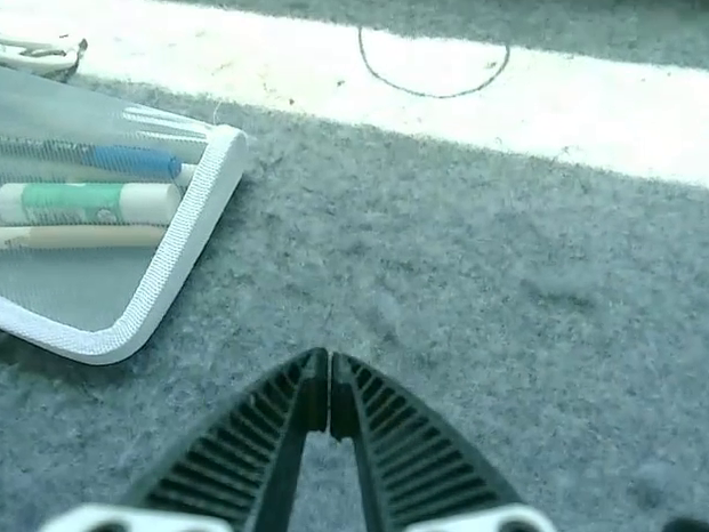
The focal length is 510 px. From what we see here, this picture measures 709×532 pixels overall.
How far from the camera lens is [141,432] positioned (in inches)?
8.36

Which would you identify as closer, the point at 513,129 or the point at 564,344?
the point at 564,344

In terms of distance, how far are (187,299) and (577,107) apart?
0.233 metres

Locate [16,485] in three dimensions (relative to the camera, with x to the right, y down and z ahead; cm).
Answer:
(-13.3, 8.6, 20.4)

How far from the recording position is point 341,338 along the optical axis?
0.747 ft

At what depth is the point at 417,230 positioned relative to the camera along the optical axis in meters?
0.253

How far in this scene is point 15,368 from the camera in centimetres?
22.5

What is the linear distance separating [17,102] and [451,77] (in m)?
0.247

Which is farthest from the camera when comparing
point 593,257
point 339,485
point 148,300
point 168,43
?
point 168,43

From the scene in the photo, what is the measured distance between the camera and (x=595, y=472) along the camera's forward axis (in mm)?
201

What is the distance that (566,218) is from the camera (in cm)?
25.4

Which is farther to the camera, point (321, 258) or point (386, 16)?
point (386, 16)

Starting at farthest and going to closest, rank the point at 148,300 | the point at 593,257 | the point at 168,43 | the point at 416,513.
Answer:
the point at 168,43 > the point at 593,257 > the point at 148,300 > the point at 416,513

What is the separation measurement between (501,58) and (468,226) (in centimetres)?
12.2

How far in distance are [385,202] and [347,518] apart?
0.475 feet

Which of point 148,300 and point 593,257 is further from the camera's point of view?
point 593,257

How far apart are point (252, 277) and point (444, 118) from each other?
0.139 meters

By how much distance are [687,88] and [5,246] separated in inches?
14.65

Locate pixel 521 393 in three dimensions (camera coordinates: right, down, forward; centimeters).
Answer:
(7.0, 5.3, 21.5)

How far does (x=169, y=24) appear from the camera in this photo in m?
0.326

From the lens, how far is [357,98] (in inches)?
11.59

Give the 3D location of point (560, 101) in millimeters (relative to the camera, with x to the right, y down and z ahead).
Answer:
(117, -94, 291)

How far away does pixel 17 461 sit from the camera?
0.208m
